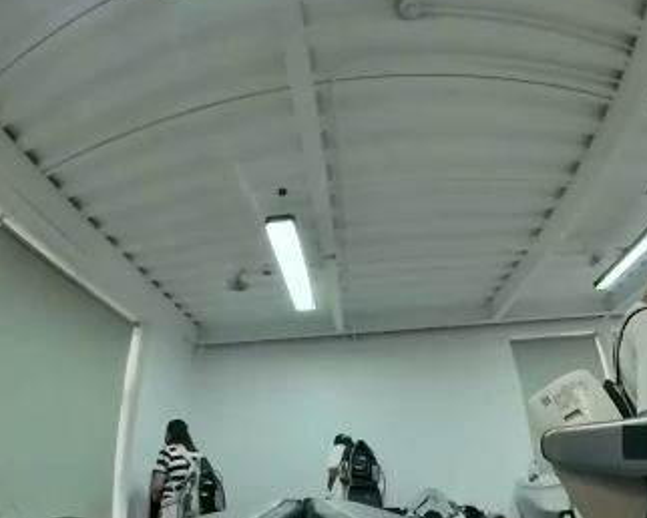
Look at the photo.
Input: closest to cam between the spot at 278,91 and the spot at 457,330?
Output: The spot at 278,91.
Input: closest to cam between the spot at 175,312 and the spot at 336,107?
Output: The spot at 336,107.
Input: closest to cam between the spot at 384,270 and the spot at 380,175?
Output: The spot at 380,175.
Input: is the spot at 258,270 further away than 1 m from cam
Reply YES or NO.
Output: YES.
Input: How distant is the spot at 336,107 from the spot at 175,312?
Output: Approximately 3.06 m.
